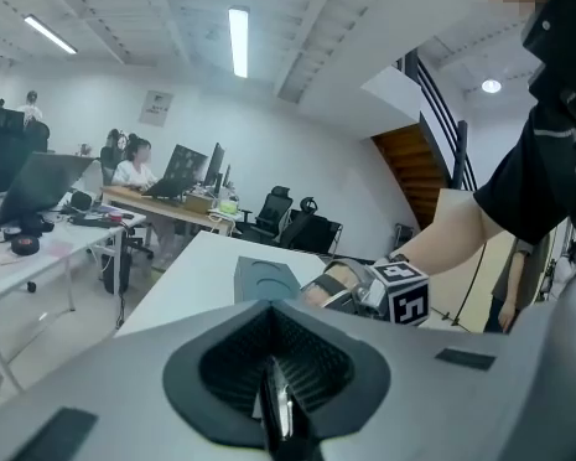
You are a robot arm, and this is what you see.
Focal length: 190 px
ok so the point at (318,187) and the point at (271,67), which one is further away from the camera in this shot
Answer: the point at (318,187)
Tell me the distance from the viewpoint to the point at (366,47).
Answer: 1.56 meters
what's the gap in depth from the point at (171,166) to the point at (368,149)
Answer: 3.35 meters
How far away from the viewer does the point at (192,284) sit?
Answer: 0.54 meters
The point at (209,216) is how far from the camera?
Answer: 1.50 meters
Say how far the point at (209,216) is from the point at (318,187).
Answer: 3.43 meters
